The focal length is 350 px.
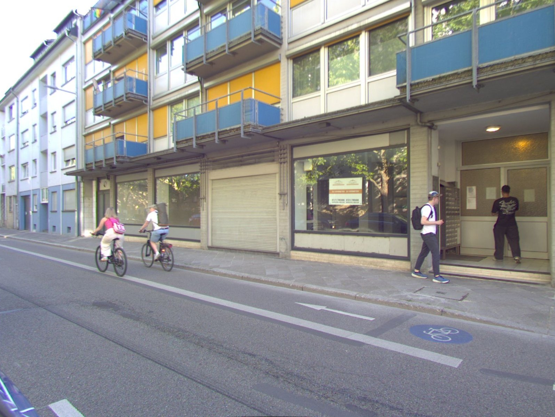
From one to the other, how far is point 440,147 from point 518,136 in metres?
2.28

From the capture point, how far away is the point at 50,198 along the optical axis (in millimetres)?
25057

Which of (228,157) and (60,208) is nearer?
(228,157)

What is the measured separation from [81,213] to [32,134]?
1272 cm

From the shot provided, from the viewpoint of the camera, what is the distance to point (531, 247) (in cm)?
862

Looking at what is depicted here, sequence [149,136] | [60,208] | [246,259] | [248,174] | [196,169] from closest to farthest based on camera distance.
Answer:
1. [246,259]
2. [248,174]
3. [196,169]
4. [149,136]
5. [60,208]

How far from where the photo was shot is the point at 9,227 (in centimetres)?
3341

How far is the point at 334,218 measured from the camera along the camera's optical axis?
20.5 meters

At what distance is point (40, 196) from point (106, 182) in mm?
12141

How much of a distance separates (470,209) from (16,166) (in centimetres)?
3719

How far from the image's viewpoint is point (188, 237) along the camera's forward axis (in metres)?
13.9

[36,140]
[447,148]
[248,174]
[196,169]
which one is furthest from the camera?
[36,140]

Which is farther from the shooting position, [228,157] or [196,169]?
[196,169]

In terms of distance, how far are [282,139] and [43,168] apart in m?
25.1

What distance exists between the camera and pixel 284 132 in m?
9.59

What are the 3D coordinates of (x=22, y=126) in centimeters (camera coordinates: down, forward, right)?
(-709, 3058, -2277)

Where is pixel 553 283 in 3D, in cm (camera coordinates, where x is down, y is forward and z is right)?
(136, 656, 517)

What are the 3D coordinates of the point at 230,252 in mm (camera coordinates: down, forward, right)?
(1490, 12187, -1670)

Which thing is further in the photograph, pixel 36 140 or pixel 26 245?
pixel 36 140

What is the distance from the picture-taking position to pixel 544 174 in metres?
8.42

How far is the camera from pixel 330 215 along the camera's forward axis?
19.5 meters

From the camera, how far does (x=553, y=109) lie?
686cm

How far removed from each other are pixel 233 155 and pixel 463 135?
23.3 ft
